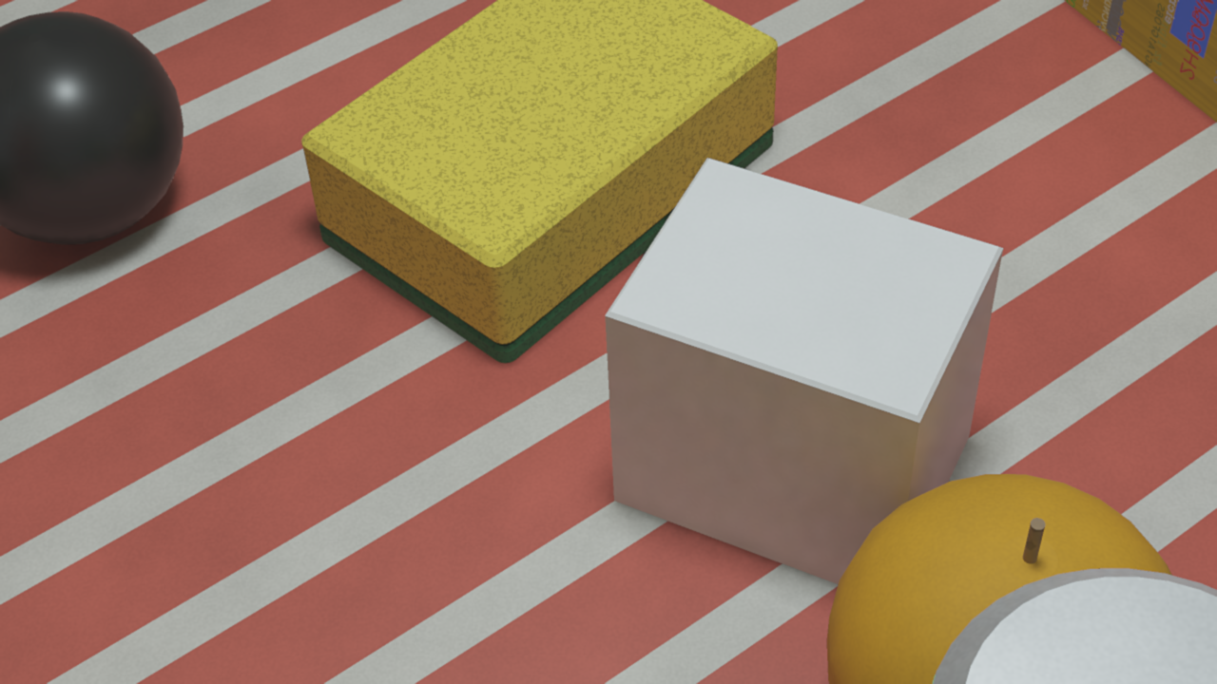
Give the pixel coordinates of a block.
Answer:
[793, 366]

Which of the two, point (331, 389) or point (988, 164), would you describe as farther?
point (988, 164)

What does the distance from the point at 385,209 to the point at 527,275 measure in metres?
0.038

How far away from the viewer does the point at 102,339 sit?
17.71 inches

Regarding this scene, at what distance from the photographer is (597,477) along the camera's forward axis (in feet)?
1.370

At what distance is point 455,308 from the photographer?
0.438 metres

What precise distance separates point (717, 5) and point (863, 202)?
0.287 ft

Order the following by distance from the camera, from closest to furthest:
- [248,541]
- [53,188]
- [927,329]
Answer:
[927,329]
[248,541]
[53,188]

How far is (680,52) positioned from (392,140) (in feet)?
0.245

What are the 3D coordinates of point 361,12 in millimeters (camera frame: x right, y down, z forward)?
(-70, -93, 529)

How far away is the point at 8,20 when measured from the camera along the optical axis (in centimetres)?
53.2

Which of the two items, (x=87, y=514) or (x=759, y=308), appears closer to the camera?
(x=759, y=308)

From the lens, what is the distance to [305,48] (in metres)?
0.519

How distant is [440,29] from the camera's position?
52.3 centimetres

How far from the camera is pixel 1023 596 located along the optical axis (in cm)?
23.7

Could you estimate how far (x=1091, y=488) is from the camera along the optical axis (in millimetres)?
411

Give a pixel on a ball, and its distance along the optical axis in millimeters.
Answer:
[82,128], 432 millimeters

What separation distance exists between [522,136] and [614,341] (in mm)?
87

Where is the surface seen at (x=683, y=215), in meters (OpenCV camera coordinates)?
(0.015, -0.026, 0.383)
